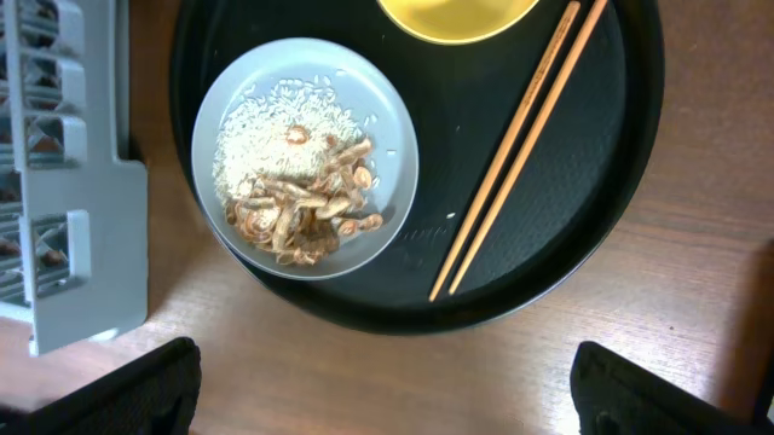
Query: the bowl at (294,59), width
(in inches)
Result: 7.3 inches
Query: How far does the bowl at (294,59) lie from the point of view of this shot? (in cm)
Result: 30.4 centimetres
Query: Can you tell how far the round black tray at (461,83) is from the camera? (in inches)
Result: 11.6 inches
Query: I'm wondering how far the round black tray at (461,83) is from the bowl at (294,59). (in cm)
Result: 13.0 centimetres
